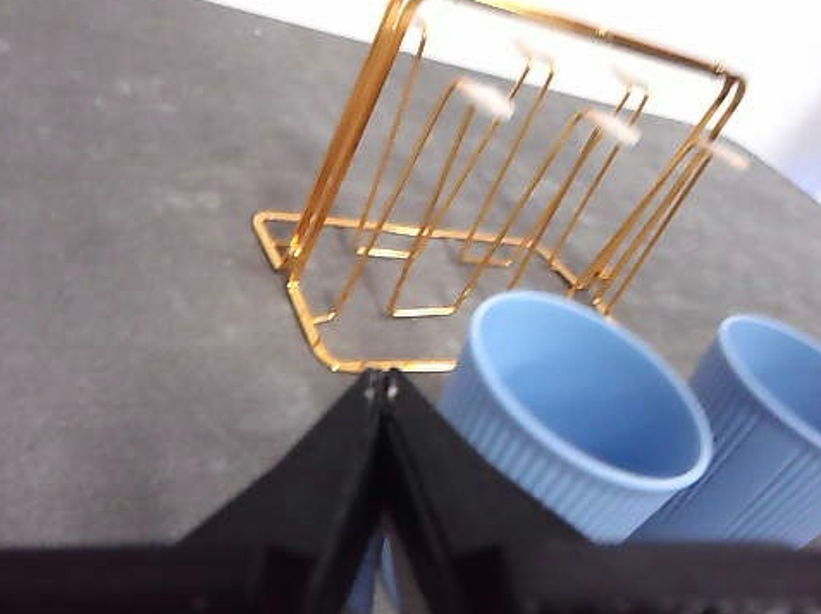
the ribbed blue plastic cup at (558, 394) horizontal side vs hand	right
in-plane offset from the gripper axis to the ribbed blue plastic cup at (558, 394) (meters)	0.067 right, 0.087 down
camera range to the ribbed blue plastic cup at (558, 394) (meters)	0.294
